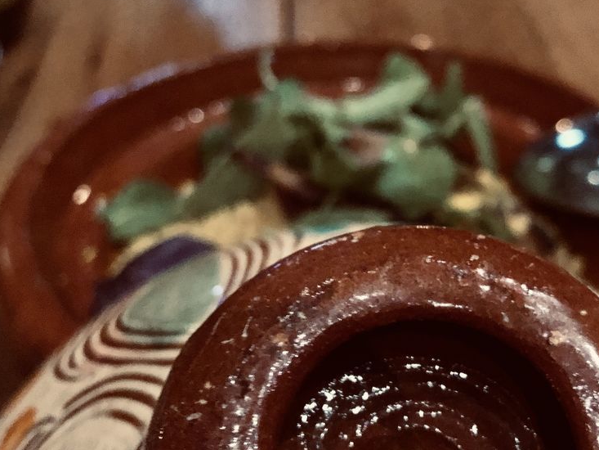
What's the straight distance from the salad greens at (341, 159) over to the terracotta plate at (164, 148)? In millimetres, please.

Approx. 78 mm

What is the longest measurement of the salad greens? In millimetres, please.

Approx. 141 mm

